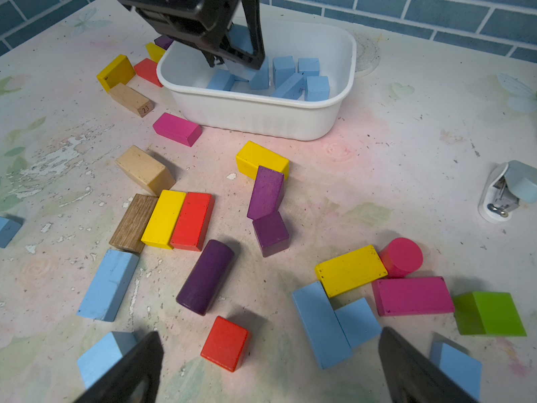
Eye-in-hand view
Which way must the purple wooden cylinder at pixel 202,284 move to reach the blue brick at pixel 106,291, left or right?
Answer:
left
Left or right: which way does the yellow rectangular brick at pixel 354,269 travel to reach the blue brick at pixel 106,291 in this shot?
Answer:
left
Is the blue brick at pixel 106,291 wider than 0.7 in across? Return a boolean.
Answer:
true
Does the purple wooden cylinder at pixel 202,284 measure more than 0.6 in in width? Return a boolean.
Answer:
true
